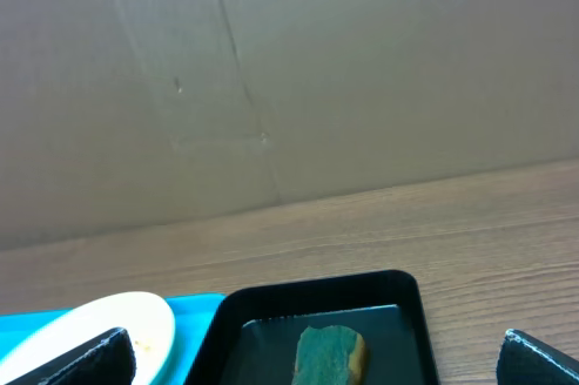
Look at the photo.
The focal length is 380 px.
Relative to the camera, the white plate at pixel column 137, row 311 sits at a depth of 412 millimeters.
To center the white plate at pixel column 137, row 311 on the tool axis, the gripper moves 193 millimeters to the left and 200 millimeters down.
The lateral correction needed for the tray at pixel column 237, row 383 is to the left.
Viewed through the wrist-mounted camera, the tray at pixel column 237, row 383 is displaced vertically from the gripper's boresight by 197 millimeters down.
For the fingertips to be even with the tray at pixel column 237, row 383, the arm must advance 160 millimeters.
